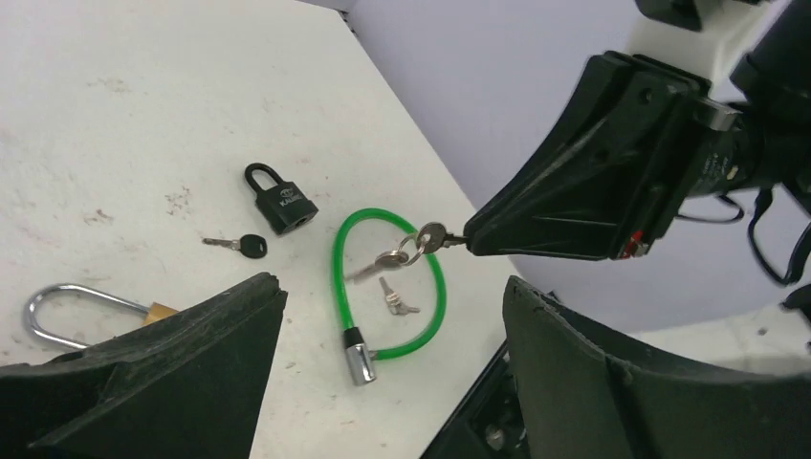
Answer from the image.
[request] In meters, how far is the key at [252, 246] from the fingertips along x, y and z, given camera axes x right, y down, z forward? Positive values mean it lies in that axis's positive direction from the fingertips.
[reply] (-0.151, -0.005, 0.276)
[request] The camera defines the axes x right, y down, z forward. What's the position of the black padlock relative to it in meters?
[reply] (-0.126, -0.027, 0.454)
